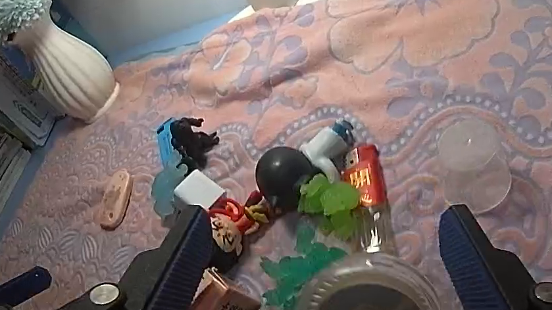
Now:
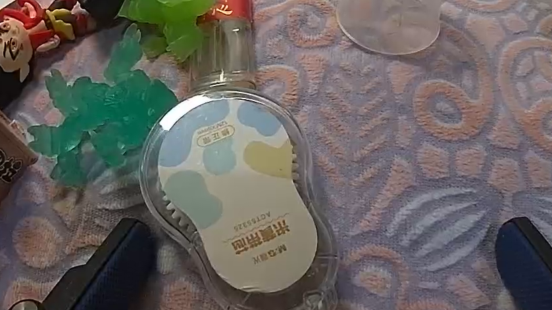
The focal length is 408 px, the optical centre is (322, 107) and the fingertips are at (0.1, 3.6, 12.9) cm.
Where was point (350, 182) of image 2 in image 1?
[451, 303]
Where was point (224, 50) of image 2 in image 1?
[371, 227]
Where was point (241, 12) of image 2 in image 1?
[378, 199]
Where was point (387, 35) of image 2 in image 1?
[474, 197]
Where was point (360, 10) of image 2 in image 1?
[455, 181]
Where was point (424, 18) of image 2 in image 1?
[501, 176]
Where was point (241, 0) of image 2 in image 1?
[377, 189]
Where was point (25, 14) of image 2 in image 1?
[230, 211]
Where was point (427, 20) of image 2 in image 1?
[503, 178]
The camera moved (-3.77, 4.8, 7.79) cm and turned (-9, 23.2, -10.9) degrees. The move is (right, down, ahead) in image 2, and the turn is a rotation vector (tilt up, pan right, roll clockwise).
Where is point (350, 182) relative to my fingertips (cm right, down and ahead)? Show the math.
Match in image 1: (451, 303)
Lens distortion: too large to triangulate
Depth by eye ≈ 11.6 cm
Right of the camera = (x - centre x) · depth / focal length = (350 - 322) · 11.6 / 408 = 0.8 cm
Down from the camera = (y - centre y) · depth / focal length = (182 - 107) · 11.6 / 408 = 2.1 cm
Offset = (right, down, depth) - fingertips = (0.8, 2.1, 11.6) - (0.1, 3.6, 12.9) = (0.7, -1.5, -1.3) cm
Between the fingers? maybe
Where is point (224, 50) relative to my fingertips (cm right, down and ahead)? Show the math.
Match in image 1: (371, 227)
Lens distortion: too large to triangulate
Depth by eye ≈ 13.5 cm
Right of the camera ≈ -3.4 cm
Down from the camera ≈ -2.0 cm
Offset = (right, down, depth) - fingertips = (-3.4, -2.0, 13.5) - (0.1, 3.6, 12.9) = (-3.5, -5.6, 0.6) cm
Between the fingers? no
